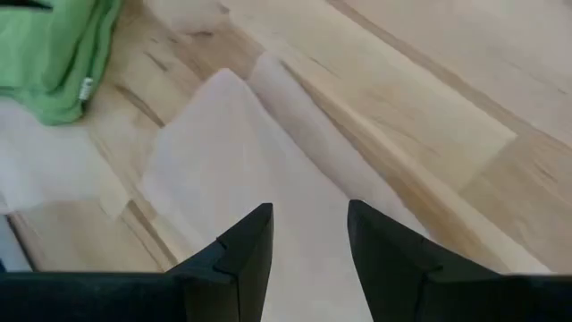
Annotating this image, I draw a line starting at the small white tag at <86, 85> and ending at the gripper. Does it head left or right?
Right.
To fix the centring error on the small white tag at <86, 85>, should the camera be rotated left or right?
Left.
